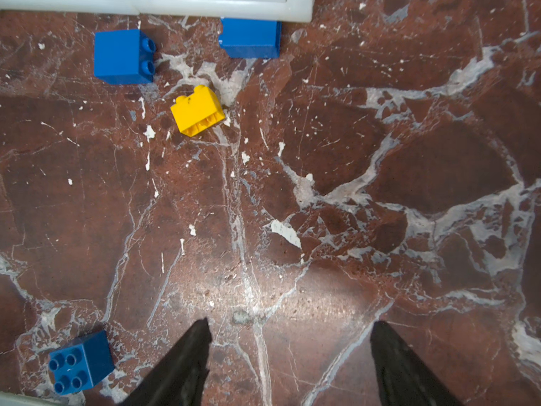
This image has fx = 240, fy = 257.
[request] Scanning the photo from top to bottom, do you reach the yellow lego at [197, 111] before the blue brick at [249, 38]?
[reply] no
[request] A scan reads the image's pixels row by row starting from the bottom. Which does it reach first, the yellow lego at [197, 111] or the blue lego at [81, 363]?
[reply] the blue lego
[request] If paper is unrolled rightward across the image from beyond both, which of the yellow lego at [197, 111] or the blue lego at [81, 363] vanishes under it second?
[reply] the yellow lego
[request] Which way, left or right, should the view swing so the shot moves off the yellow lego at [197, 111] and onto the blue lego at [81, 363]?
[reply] left
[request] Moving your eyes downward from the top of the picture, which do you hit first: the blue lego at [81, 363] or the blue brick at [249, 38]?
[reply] the blue brick
